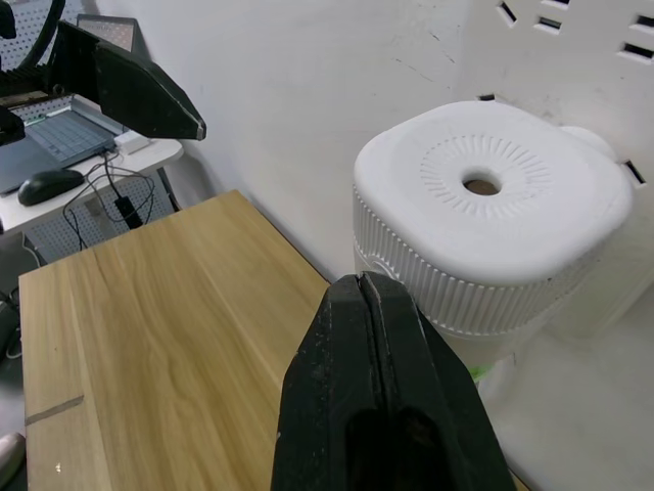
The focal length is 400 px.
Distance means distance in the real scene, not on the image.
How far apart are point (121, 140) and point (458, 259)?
0.920 meters

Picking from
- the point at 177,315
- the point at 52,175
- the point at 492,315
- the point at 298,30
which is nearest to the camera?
the point at 492,315

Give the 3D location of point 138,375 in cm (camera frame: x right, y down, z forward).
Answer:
(-17.9, 12.1, 37.4)

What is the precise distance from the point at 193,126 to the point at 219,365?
0.919 ft

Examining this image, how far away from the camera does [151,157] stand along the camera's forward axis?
2.672ft

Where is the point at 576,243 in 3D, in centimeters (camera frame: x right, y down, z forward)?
(4.9, -0.1, 7.8)

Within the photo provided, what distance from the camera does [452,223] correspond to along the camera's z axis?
0.271 ft

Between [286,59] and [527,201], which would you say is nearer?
[527,201]

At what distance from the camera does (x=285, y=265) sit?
473mm

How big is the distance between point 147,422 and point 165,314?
0.127 metres

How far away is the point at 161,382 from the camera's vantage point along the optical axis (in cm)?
36.7

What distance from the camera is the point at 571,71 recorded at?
111mm

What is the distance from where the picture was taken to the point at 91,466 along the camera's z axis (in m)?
0.308

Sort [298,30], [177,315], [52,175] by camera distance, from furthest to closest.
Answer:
[52,175] > [177,315] > [298,30]

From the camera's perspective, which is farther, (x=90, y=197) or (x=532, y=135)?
(x=90, y=197)

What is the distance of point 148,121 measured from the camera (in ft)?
0.494

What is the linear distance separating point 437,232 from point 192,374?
0.345 m

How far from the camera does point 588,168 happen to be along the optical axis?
0.304ft

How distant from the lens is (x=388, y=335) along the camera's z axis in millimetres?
68

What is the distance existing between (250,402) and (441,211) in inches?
11.86

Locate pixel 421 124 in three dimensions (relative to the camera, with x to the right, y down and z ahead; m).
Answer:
(0.025, -0.033, 0.107)

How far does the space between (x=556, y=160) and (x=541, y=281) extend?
3.6 centimetres
